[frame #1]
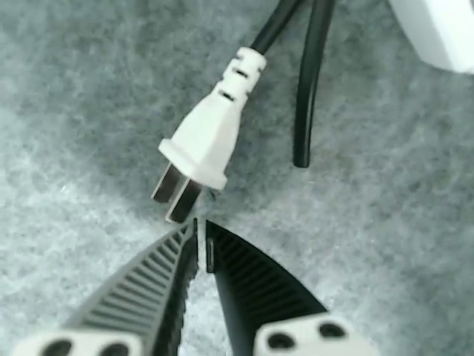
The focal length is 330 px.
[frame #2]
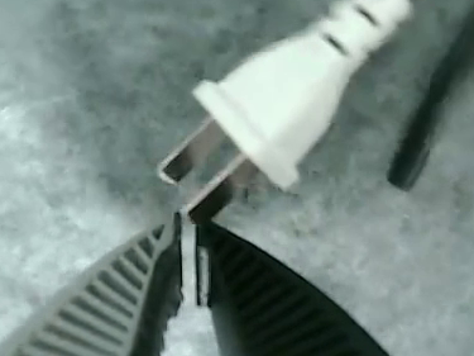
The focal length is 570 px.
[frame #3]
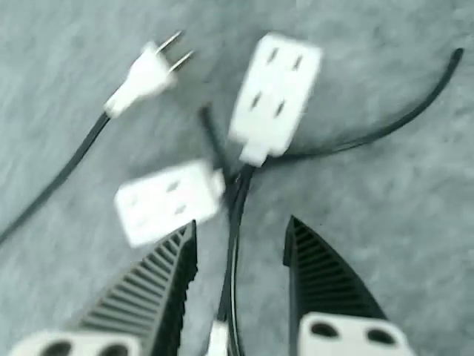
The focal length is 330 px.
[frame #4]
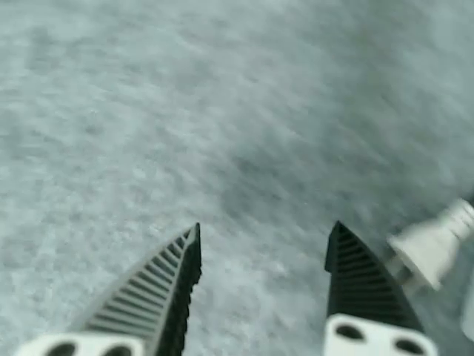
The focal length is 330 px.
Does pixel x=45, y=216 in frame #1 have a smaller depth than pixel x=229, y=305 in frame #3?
Yes
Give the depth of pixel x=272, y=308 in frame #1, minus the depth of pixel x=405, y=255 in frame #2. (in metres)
-0.045 meters
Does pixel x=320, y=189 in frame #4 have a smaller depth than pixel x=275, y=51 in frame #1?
No
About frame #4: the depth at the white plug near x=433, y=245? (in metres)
0.148 meters
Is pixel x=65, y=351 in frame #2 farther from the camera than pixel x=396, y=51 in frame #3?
No
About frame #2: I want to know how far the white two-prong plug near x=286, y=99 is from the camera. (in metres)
0.095 meters
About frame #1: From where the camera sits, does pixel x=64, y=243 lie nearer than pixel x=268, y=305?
No
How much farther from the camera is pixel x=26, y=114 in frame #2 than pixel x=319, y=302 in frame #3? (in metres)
0.026 meters
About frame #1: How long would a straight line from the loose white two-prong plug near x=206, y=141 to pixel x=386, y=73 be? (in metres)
0.060 meters
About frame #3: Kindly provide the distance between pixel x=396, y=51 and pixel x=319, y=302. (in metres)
0.132 meters
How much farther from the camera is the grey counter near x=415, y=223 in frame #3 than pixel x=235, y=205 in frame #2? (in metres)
0.040 meters
